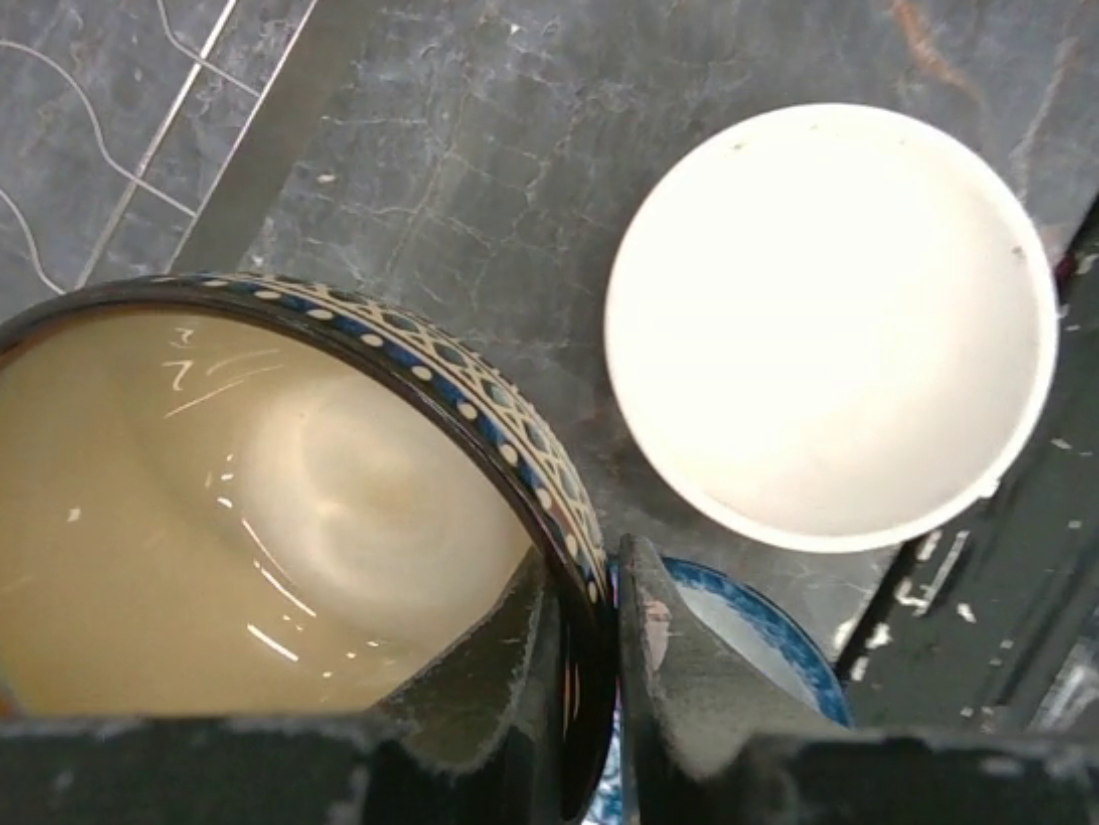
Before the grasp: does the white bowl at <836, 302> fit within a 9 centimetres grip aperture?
No
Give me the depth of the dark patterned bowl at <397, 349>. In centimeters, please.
11.3 centimetres
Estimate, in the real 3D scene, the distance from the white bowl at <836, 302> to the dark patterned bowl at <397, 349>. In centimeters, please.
17.7 centimetres
